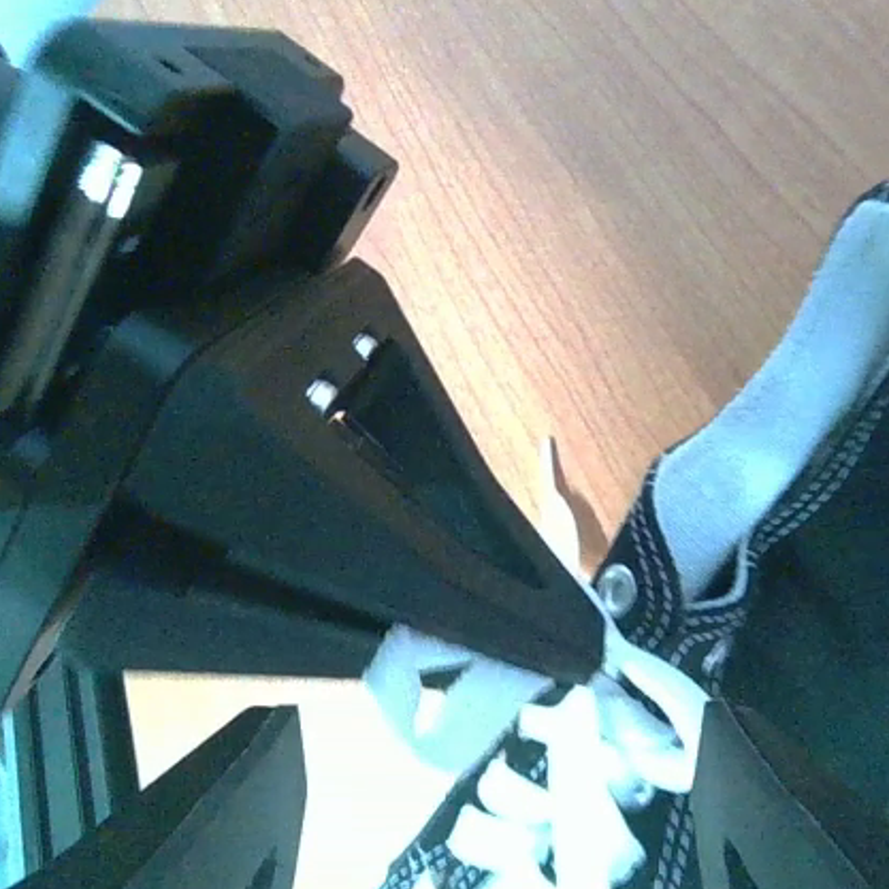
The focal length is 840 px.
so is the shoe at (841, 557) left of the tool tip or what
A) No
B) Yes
A) No

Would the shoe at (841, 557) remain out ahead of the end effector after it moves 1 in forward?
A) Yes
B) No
A) Yes

